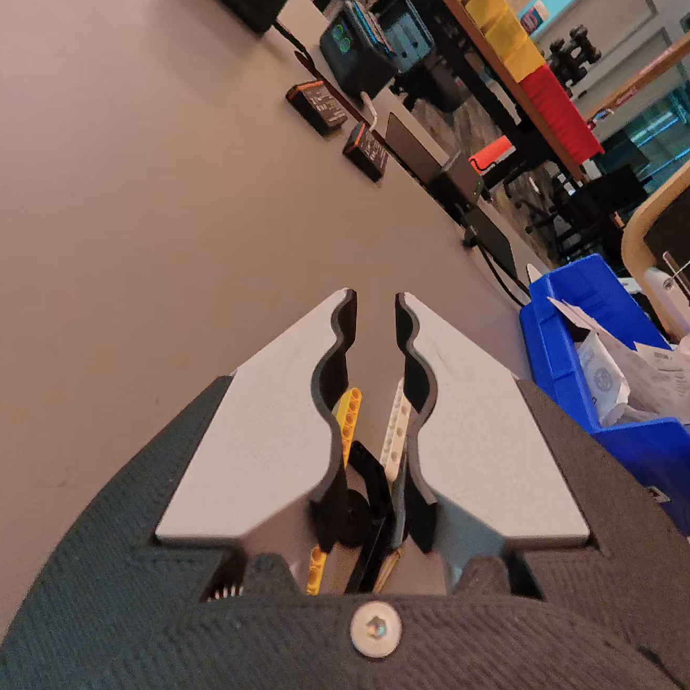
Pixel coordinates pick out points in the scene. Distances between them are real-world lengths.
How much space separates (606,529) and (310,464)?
49 mm

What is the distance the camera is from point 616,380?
1.095 feet

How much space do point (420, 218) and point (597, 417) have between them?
0.244 meters

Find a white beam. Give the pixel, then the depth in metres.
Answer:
[397, 425], 0.231 metres

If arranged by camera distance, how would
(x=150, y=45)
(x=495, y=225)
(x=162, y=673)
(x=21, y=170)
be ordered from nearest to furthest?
(x=162, y=673), (x=21, y=170), (x=150, y=45), (x=495, y=225)

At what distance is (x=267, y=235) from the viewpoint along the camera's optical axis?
247mm

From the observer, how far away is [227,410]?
9.0 centimetres

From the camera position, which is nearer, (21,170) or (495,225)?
(21,170)

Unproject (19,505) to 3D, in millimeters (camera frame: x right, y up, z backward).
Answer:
(-86, -43, -124)

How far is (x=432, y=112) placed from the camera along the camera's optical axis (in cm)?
369.4

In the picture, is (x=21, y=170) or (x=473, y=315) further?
(x=473, y=315)

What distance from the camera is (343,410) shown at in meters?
0.210

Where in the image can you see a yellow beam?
[349,414]

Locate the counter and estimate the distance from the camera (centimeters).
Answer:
(41, 162), 17.7 centimeters

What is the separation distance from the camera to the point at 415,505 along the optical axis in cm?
7.5

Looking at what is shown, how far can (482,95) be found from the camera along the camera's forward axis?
152.7 centimetres

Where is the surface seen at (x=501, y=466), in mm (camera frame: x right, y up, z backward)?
(28, -21, -73)

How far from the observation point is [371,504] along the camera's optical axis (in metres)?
0.200

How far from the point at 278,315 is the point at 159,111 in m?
0.128

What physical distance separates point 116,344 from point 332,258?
15.2 cm
